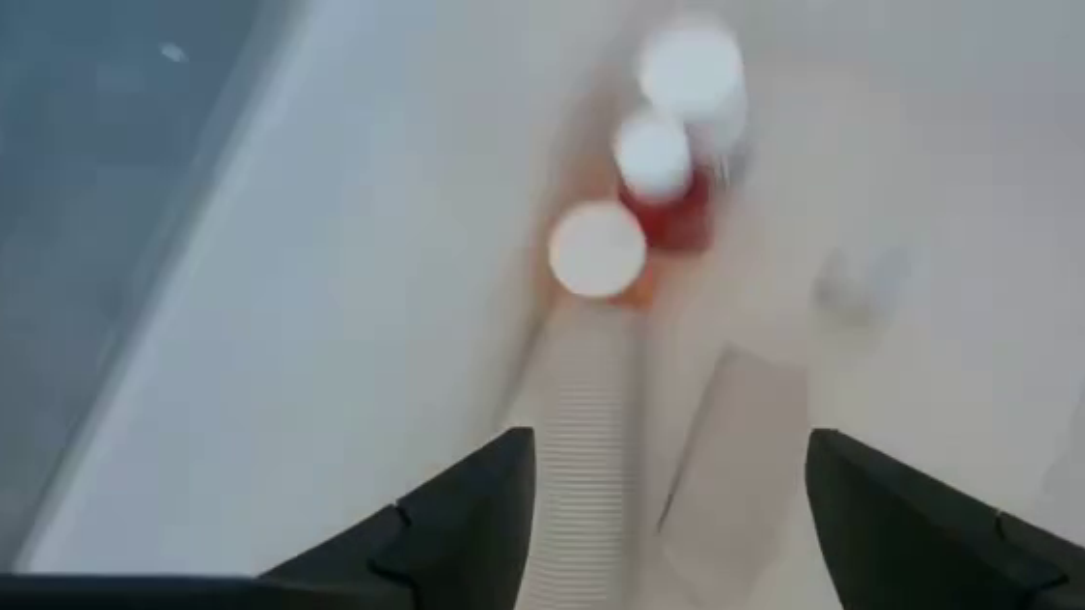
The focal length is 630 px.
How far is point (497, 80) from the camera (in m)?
0.390
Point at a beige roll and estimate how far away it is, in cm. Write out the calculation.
Pixel: (736, 473)
Opposite edges: (697, 604), (773, 365)
Span in pixels = √((773 − 697)² + (604 − 365)²) = 251 px
Real span ≈ 12.9 cm
Depth = focal length × real span ÷ span in pixels = 630 × 12.9 ÷ 251 = 32.4 cm
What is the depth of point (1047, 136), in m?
0.316
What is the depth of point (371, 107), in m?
0.408
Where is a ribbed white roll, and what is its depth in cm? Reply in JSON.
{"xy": [587, 464], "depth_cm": 31.0}
